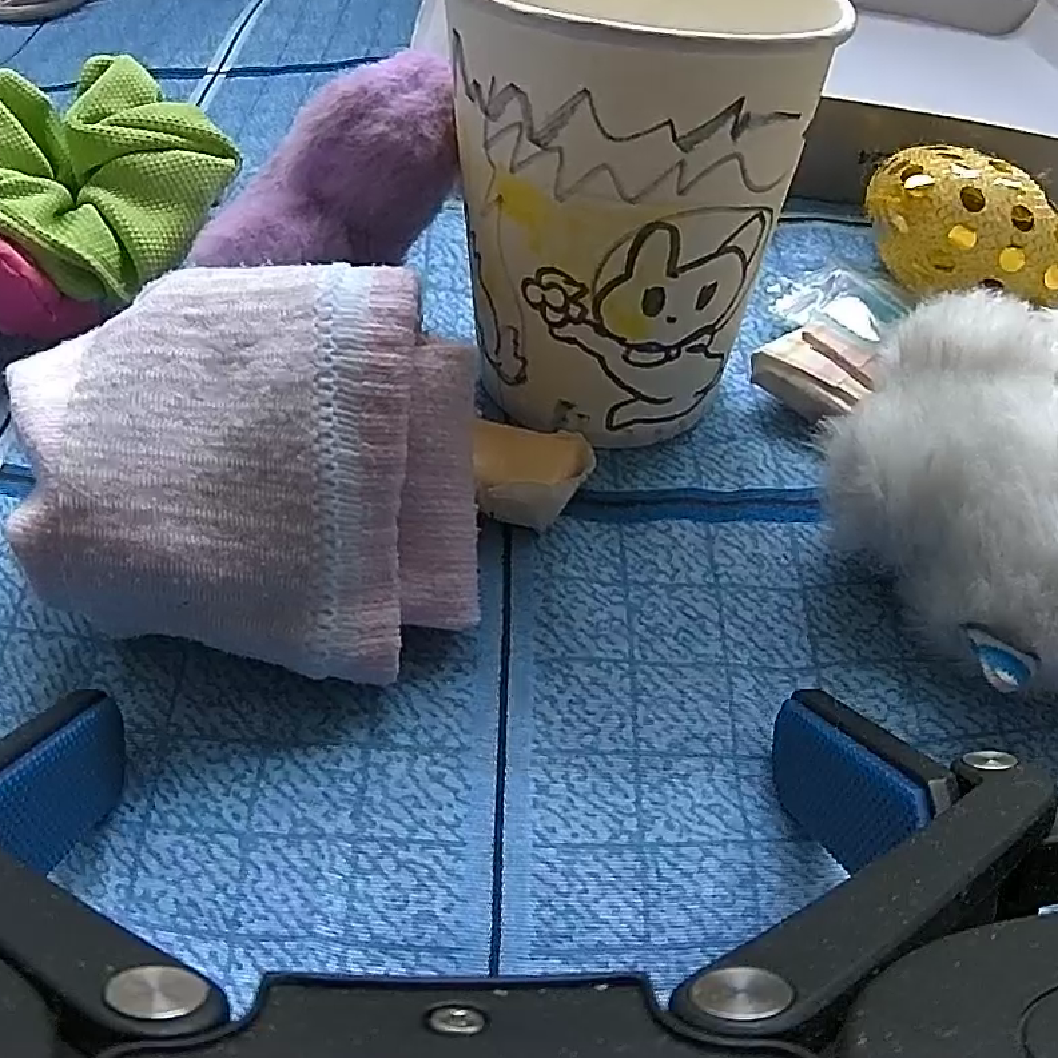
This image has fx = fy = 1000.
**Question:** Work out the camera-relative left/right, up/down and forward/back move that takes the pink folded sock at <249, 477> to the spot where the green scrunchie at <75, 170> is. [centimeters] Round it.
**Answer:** left 6, up 7 and forward 8

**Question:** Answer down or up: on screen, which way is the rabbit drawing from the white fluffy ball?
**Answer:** up

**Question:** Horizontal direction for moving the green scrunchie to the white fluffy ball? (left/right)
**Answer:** right

